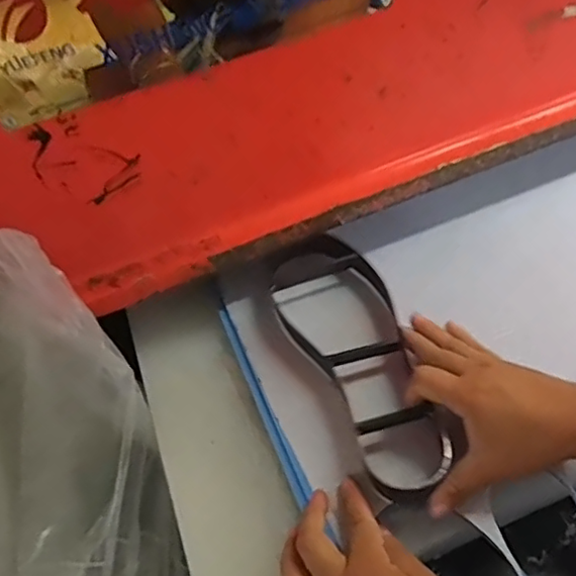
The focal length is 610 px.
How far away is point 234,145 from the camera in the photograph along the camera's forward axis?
0.496 meters

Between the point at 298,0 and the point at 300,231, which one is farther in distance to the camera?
the point at 300,231

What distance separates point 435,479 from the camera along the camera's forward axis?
0.401 meters

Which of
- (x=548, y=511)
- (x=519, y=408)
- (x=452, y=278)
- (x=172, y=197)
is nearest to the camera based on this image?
(x=519, y=408)

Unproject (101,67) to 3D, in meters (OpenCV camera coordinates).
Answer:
(-0.117, -0.139, 0.424)

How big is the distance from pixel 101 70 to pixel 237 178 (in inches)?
5.18

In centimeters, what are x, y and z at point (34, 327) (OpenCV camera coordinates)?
(-18.9, 3.3, 48.5)

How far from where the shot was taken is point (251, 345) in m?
0.537

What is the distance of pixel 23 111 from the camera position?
426mm

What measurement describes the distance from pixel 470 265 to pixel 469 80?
0.206 metres

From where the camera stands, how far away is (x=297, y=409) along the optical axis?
495mm

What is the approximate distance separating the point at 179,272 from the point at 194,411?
0.121 meters

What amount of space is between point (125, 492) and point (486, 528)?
0.297 m

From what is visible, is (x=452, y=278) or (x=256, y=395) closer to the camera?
(x=256, y=395)

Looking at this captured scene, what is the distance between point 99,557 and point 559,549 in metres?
0.367

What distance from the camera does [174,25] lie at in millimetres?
420

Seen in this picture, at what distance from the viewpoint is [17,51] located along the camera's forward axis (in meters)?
0.400

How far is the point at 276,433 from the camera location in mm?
487

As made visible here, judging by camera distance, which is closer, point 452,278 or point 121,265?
point 121,265

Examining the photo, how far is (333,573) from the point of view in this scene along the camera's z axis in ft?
1.237

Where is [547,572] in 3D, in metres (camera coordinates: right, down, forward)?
(0.194, 0.214, 0.417)

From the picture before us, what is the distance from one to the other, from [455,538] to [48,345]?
1.144 feet

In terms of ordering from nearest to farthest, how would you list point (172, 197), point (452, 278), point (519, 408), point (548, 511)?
1. point (519, 408)
2. point (548, 511)
3. point (172, 197)
4. point (452, 278)
